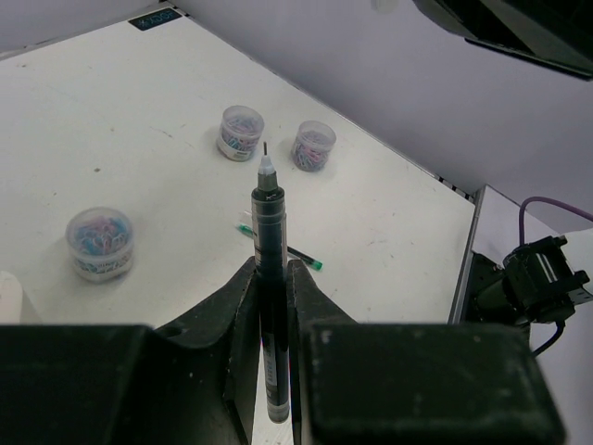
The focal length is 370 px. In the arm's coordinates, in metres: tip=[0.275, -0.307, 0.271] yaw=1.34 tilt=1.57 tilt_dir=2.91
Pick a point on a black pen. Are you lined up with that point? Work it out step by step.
Black pen: at (269, 213)
Going straight down, the gripper lands at: (195, 406)
Offset right in the image ≈ -0.016 m, after correcting for the viewing angle (in raw pixels, the point is right of the landing spot)
Offset up in the image ≈ -0.015 m, after correcting for the viewing angle (in raw pixels, the point is above the landing spot)
Image right, in the arm's axes = (cos(yaw), sin(yaw)) = (cos(1.34), sin(1.34)) = (0.229, 0.973)
Image up, in the arm's axes = (-sin(yaw), cos(yaw)) = (-0.973, 0.229)
Move = offset right × image right + offset up × image up = -0.016 × (0.229, 0.973) + (-0.015) × (-0.973, 0.229) = (0.011, -0.019) m
Goal = tip + move = (0.275, -0.307) + (0.011, -0.019) = (0.286, -0.326) m
Length of the move = √(0.011² + (-0.019)²) = 0.022 m
Lined up (within 0.02 m)? 0.022 ≥ 0.02, so no
